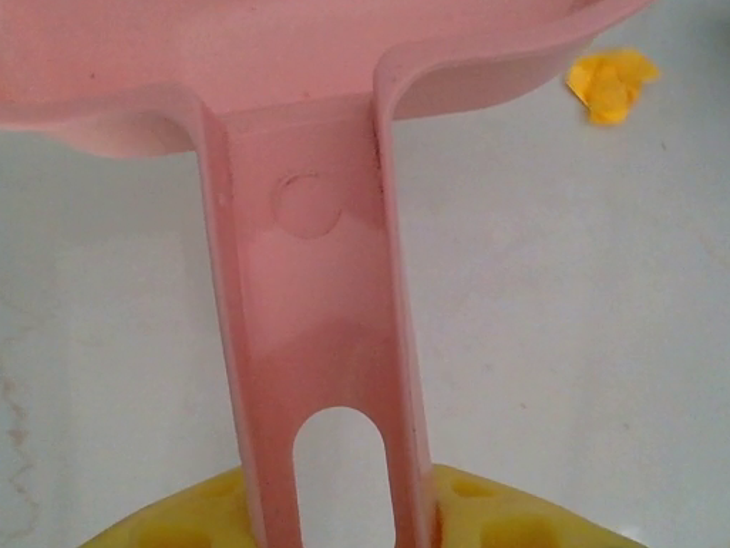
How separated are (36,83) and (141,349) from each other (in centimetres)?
18.8

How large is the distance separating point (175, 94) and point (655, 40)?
1.231ft

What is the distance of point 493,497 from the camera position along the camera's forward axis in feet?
0.25

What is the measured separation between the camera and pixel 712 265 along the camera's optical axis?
13.27 inches

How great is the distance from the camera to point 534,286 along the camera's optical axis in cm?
31.5

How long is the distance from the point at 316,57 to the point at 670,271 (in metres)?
0.29

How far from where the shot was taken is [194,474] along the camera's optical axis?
10.46 inches

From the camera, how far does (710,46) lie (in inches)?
14.40

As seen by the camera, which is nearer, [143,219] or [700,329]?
[143,219]

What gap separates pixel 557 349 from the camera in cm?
31.0

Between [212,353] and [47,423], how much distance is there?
0.08 metres

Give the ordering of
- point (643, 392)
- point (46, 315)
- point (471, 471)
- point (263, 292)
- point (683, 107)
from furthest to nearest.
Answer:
1. point (683, 107)
2. point (643, 392)
3. point (471, 471)
4. point (46, 315)
5. point (263, 292)

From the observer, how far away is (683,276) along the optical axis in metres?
0.33

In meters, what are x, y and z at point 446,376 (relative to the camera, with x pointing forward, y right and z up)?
(0.297, 0.043, -0.054)

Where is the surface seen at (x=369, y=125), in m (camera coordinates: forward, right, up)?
(0.078, 0.001, 0.021)

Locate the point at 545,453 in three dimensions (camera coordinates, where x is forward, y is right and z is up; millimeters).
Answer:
(299, 96, -96)

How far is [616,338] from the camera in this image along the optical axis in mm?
318

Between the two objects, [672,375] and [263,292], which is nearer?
[263,292]

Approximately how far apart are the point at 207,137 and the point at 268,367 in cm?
3.2

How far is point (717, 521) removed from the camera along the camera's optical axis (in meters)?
0.31

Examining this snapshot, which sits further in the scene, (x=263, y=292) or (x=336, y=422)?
(x=336, y=422)

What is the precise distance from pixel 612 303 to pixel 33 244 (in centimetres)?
31.1

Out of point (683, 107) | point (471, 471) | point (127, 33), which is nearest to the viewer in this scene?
point (127, 33)
